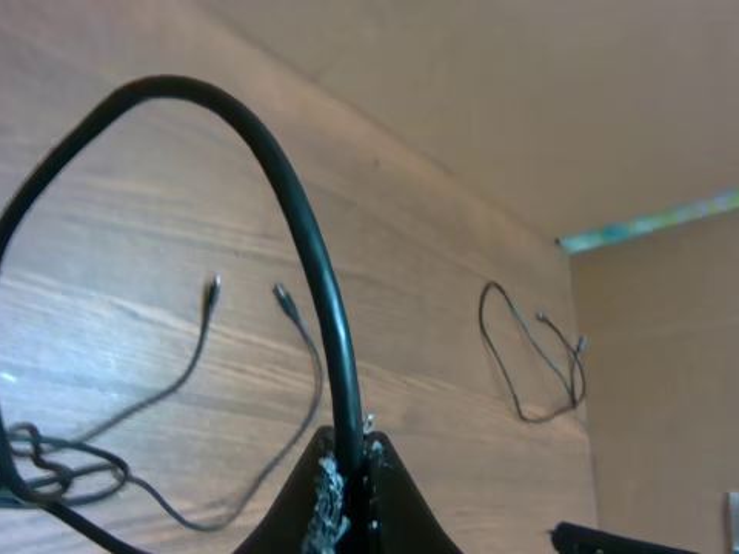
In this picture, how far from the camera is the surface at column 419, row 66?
67 centimeters
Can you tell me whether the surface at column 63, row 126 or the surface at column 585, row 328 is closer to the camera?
The surface at column 63, row 126
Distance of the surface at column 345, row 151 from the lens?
70 centimeters
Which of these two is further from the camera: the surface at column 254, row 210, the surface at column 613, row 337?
The surface at column 613, row 337
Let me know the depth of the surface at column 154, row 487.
42 centimeters
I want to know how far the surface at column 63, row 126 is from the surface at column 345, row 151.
36 centimeters
